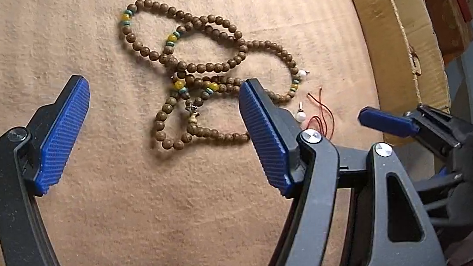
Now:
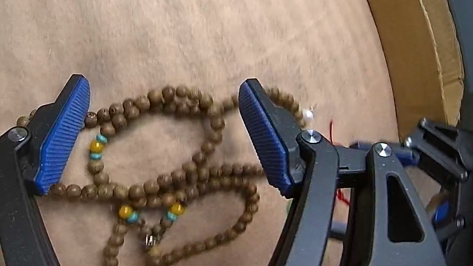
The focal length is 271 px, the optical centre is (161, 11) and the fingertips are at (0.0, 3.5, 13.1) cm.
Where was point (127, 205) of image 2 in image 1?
[181, 79]
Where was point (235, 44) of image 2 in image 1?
[257, 13]
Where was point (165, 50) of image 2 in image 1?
[216, 3]
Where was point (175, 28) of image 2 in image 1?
out of view
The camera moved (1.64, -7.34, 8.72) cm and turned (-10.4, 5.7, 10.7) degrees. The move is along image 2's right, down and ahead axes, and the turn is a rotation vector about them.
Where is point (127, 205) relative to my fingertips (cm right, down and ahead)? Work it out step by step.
Match in image 1: (181, 79)
Lens distortion: too large to triangulate
Depth by eye ≈ 9.6 cm
Right of the camera ≈ -1.5 cm
Down from the camera ≈ 8.5 cm
From the fingertips = (right, down, depth) − fingertips = (-1.5, 8.5, 9.6) − (0.0, 3.5, 13.1) = (-1.5, 5.0, -3.5) cm
If I closed now, would that point be between the fingertips? no
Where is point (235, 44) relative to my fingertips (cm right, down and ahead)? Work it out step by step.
Match in image 1: (257, 13)
Lens distortion: small
Corrected for the turn = (257, 13) rotated by (10.4, -5.7, -10.7) degrees = (223, -51)
Shift in y = -51 − 44 = -95 px
Pixels from centre = -51 − 11 = -62 px
Depth = (focal length × move down − pixels from centre × move ahead) / shift = (271 × (-7.34) − (-62) × 8.72) / (-95) = (-1989.14 − (-540.64)) / (-95) = -1448.5 / (-95) = 15.2 cm
Right of the camera = (x − centre x) × depth / focal length = (235 − 161) × 15.2 / 271 = 4.2 cm
Down from the camera = (y − centre y) × depth / focal length = (44 − 11) × 15.2 / 271 = 1.9 cm
From the fingertips = (right, down, depth) − fingertips = (4.2, 1.9, 15.2) − (0.0, 3.5, 13.1) = (4.2, -1.6, 2.1) cm
If I closed now, would that point be between the fingertips? no
